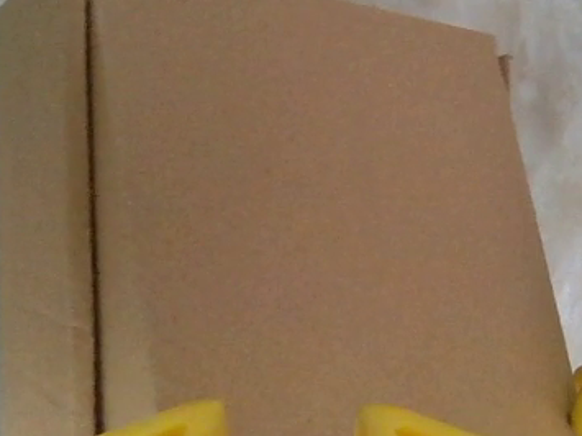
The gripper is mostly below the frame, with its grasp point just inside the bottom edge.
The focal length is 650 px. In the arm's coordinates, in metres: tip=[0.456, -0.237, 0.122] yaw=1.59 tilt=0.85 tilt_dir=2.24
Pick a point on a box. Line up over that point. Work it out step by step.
Box: at (297, 210)
Spot straight below the gripper: (152, 379)
Error right in the picture ≈ 0.038 m
Error up in the picture ≈ 0.032 m
Picture right, in the arm's axes = (cos(yaw), sin(yaw)) = (cos(1.59), sin(1.59)) = (-0.019, 1.000)
Picture up, in the arm's axes = (-sin(yaw), cos(yaw)) = (-1.000, -0.019)
Move = error right × picture right + error up × picture up = 0.038 × (-0.019, 1.000) + 0.032 × (-1.000, -0.019) = (-0.033, 0.037) m
New position = tip + move = (0.456, -0.237) + (-0.033, 0.037) = (0.423, -0.200) m
Distance to move = √((-0.033)² + 0.037²) = 0.050 m
Lined up before moving (within 0.02 m)? 0.050 ≥ 0.02, so no
